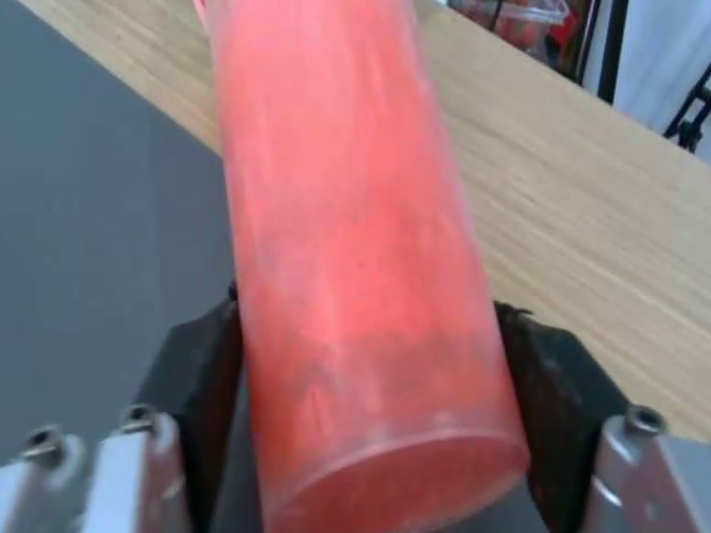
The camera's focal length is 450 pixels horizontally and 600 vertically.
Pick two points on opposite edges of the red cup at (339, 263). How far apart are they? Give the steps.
Physical size ≈ 6.3 cm
Edges: (235, 277), (475, 245)
Size in the image = √((475 − 235)² + (277 − 245)²) = 242 px
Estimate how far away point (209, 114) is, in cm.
21.1
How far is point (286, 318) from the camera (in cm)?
10.3
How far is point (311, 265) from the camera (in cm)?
10.3
